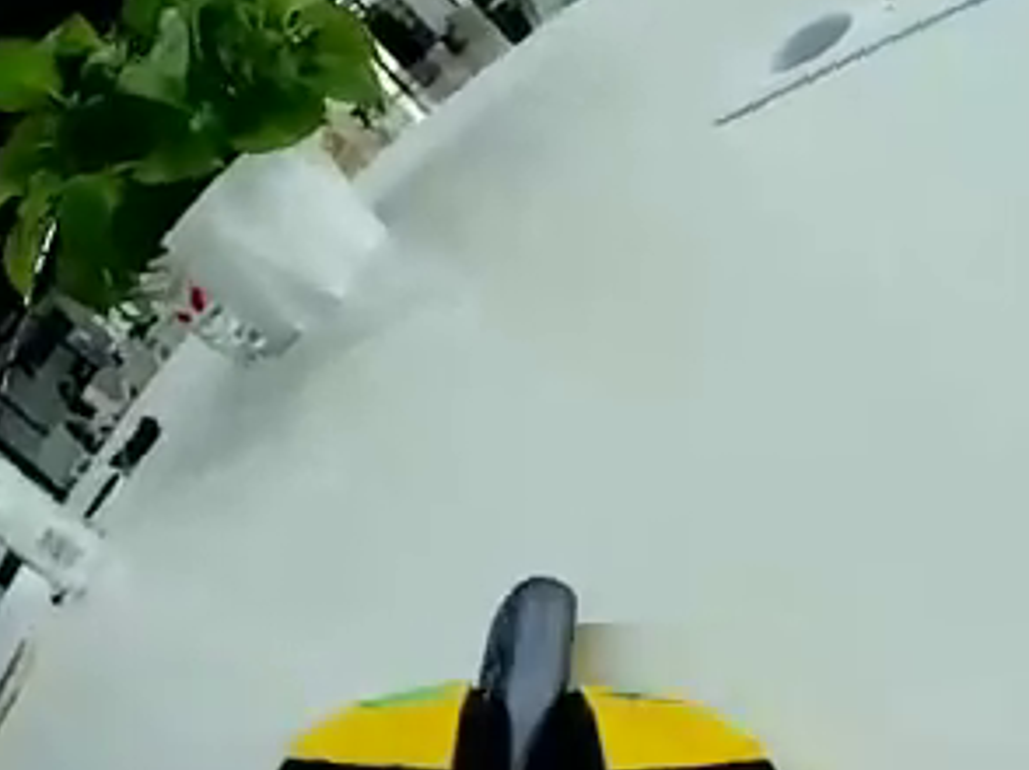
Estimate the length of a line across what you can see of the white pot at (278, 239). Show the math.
True size ≈ 14.1 cm
Opposite edges: (217, 303), (346, 175)
Size in pixels = sqrt((346 - 217)^2 + (303 - 175)^2) = 182 px
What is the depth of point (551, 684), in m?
0.117
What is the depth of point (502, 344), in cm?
27.0
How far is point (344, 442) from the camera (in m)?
0.318
